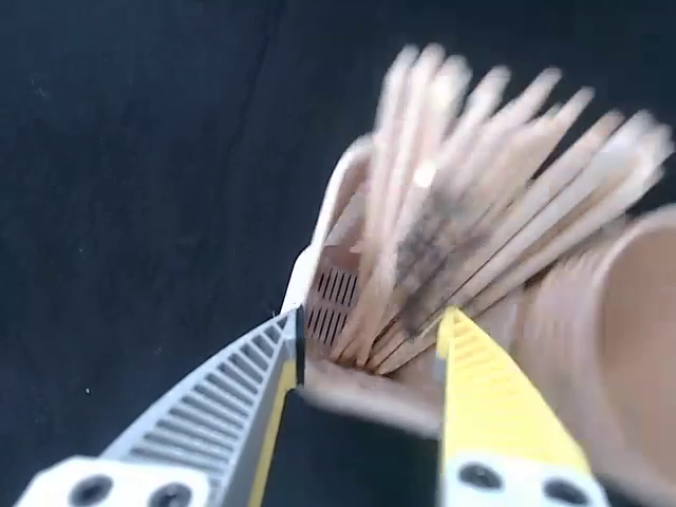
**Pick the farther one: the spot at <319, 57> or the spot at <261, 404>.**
The spot at <319, 57>

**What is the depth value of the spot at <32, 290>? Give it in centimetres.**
Around 28.0 centimetres

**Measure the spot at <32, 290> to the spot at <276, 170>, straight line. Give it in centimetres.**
Around 15.9 centimetres

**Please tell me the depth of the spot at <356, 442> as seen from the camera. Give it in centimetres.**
Around 29.1 centimetres

